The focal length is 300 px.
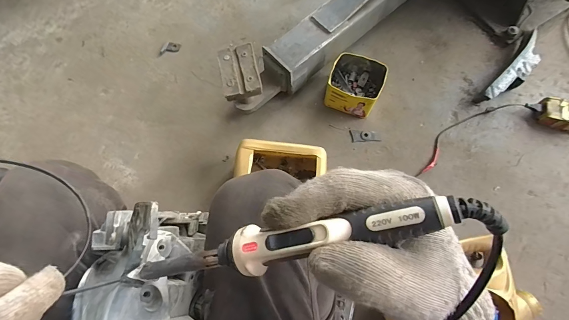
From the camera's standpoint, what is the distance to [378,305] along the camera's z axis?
145 millimetres

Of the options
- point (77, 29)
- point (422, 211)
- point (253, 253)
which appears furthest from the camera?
point (77, 29)

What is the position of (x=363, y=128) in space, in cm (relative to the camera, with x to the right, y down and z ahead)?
(21.1, -8.5, 80.8)

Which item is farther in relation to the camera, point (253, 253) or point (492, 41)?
point (492, 41)

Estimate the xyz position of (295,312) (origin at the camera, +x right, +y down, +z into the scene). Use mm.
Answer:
(10, 142, 282)

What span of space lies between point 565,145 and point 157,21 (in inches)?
47.20

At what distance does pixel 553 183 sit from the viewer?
2.508 feet

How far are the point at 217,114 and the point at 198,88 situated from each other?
10.5cm

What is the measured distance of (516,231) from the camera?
71.5 centimetres

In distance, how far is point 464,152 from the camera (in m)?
0.787

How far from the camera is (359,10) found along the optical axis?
775 mm

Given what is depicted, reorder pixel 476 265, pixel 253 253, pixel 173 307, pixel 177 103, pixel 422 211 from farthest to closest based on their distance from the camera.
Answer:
pixel 177 103, pixel 476 265, pixel 173 307, pixel 253 253, pixel 422 211

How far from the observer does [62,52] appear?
87.8 centimetres

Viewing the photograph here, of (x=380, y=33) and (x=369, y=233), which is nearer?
(x=369, y=233)

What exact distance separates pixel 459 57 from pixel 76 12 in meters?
1.165

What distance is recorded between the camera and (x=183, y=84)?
0.852 m

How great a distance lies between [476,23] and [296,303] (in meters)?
1.019

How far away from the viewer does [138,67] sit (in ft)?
2.829

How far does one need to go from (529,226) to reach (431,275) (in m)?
0.779

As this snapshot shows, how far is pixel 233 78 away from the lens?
0.651 m

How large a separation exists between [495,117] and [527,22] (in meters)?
0.348

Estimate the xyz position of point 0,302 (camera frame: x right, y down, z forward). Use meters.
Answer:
(-0.161, 0.080, 0.171)

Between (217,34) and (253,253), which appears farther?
(217,34)
